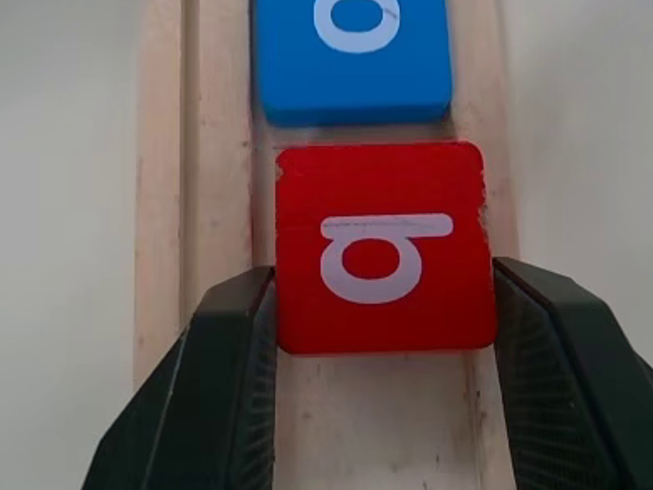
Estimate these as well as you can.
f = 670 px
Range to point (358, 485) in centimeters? 10.9 centimeters
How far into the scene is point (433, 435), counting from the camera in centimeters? 10.9 centimeters
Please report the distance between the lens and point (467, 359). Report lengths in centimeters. 10.9 centimeters
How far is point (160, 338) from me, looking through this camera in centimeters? 11.3 centimeters
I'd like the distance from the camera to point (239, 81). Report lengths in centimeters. 11.7 centimeters
